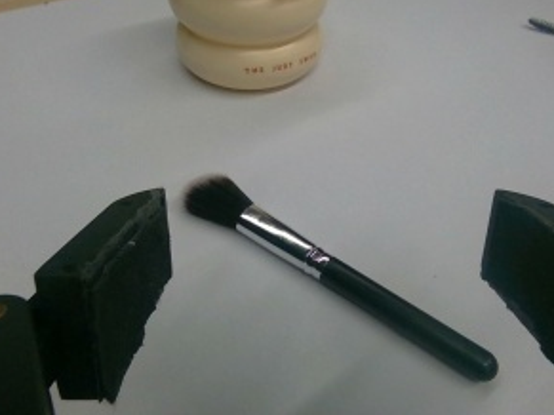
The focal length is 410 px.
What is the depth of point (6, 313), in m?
0.061
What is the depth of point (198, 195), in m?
0.209
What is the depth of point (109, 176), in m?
0.223
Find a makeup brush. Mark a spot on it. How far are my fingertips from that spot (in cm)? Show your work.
Where the fingertips would meet: at (326, 214), depth ≈ 11.4 cm
Makeup brush: at (216, 200), depth ≈ 20.5 cm
Forward = object depth − fingertip depth = 20.5 − 11.4 = 9.1 cm
Right of the fingertips ≈ -4.7 cm
Down from the fingertips ≈ -0.1 cm
Total distance = √(forward² + right² + down²) = √(9.1² + (-4.7)² + (-0.1)²) = 10.2 cm
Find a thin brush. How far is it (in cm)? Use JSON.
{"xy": [547, 27], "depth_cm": 36.7}
